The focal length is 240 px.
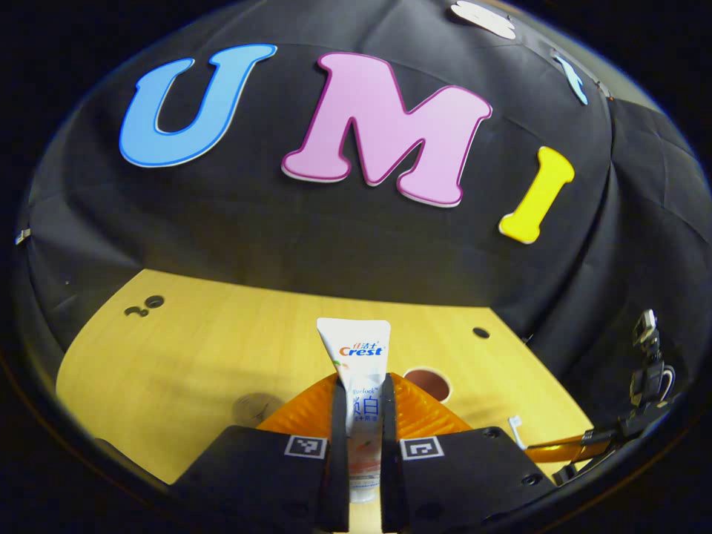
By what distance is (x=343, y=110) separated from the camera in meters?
0.330

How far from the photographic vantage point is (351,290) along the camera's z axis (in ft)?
1.877

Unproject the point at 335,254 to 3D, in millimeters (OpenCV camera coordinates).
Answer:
(-44, -32, 505)

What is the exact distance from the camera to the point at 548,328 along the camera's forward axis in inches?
25.76

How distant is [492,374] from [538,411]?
0.543 ft

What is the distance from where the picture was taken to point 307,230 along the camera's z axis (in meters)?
0.464

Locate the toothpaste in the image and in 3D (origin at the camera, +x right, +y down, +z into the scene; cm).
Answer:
[363, 348], at (0.3, 4.8, 11.7)

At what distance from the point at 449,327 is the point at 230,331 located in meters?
0.516

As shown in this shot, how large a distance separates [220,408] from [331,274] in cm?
39.1

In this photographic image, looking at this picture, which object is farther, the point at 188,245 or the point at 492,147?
the point at 188,245

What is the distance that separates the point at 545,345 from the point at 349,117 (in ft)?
3.404

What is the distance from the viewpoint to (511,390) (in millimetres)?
368

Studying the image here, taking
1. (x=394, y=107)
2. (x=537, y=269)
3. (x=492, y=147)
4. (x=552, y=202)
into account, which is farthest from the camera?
(x=537, y=269)

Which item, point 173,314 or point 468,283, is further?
point 468,283

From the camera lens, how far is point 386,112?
338 mm

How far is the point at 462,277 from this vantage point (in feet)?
1.852

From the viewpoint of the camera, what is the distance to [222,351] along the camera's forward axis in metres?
0.356

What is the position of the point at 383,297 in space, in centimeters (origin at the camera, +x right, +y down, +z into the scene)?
(7.0, 8.6, 58.9)
